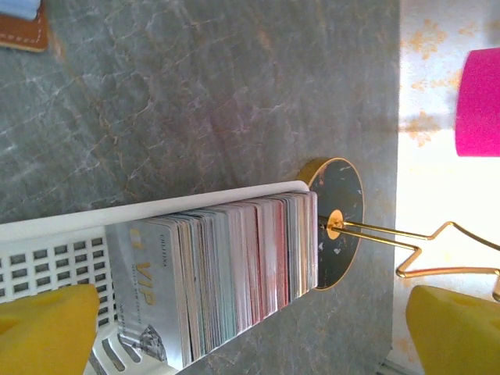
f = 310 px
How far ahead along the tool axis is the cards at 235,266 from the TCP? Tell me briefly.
It's 81mm.
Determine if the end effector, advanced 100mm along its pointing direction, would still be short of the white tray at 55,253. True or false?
False.
